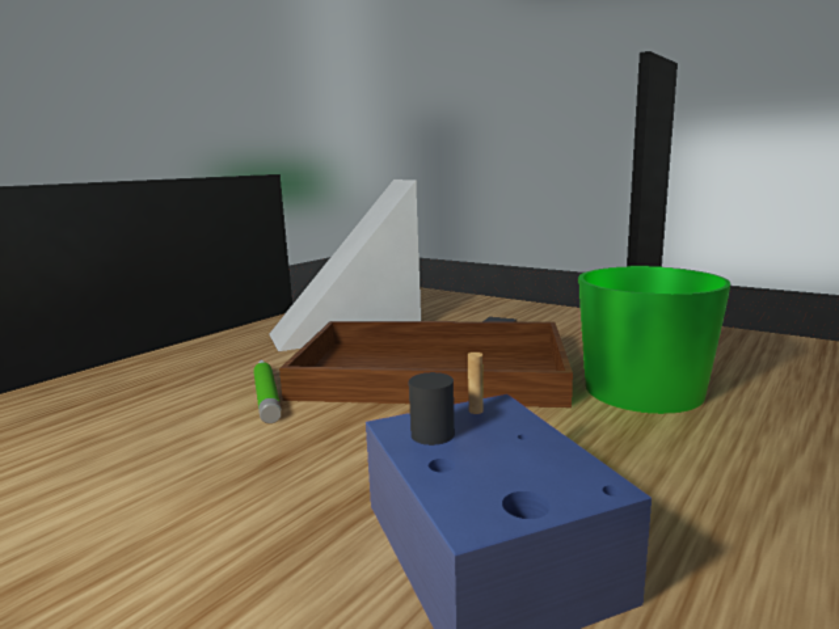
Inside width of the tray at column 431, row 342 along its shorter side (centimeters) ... 12.0
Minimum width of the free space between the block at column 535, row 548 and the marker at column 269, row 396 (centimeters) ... 12.3
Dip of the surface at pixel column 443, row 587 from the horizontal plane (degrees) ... 90
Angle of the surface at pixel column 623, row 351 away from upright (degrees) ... 6
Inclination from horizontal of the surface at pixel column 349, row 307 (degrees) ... 90
